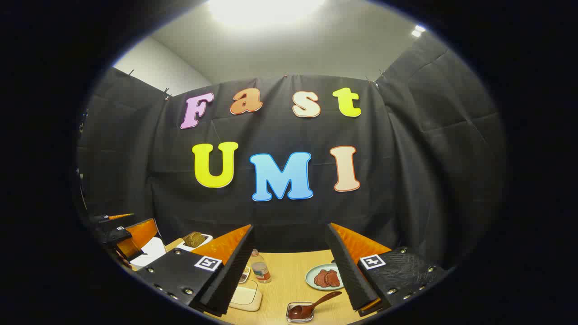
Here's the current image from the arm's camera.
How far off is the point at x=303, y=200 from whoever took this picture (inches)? It's 31.7 in away.
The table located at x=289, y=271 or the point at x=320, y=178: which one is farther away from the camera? The farther one is the point at x=320, y=178.
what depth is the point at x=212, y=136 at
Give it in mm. It's about 833 mm away.
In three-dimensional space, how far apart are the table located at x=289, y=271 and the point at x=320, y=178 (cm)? Best guess: 59.7 cm.
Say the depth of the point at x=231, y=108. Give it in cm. The depth is 87.9 cm.
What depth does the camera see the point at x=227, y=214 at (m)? That's 0.781 m.
